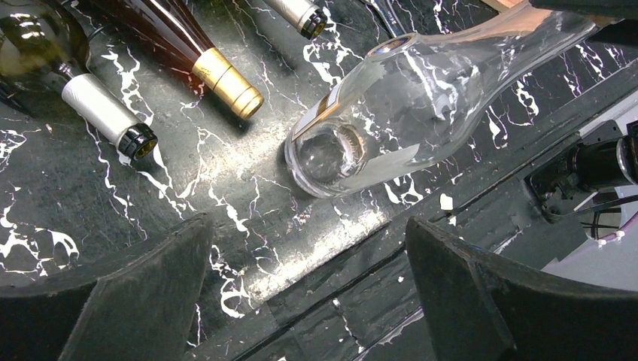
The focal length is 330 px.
If I'm looking through this camera, how far away is point 18,170? In inches, please.
10.7 in
If I'm looking through this camera, how far away is point 545,86? In inches, please.
18.1 in
If I'm looking through this camera, how far away is point 612,151? In inches, please.
15.5 in
If I'm looking through this camera, how far away is point 373,257? In inches, please.
14.0 in
If I'm looking through this camera, how far away is point 489,136? In inches, please.
16.4 in
If I'm looking through this camera, how far away is point 53,183? In inches, please.
10.9 in
How far are point 18,170 and point 269,50 from each other? In inches, please.
10.0 in
Determine whether point 269,50 is located at a distance greater than 21 in from the camera.
no
